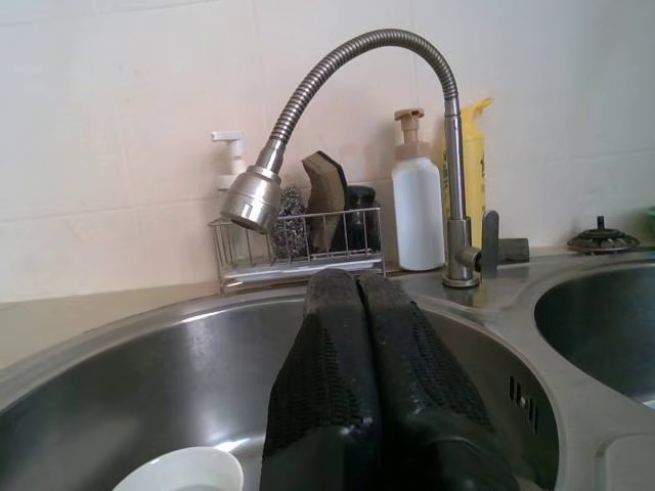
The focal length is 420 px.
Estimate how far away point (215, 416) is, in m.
0.415
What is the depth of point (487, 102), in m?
0.499
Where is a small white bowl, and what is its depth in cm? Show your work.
Pixel: (184, 473)
Edge pixels: (136, 468), (242, 468)
Size in pixels = 242 - 136 = 106 px
Physical size ≈ 9.2 cm
Distance = focal length × physical size / size in pixels = 420 × 9.2 / 106 = 36.5 cm
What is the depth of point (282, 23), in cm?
49.6
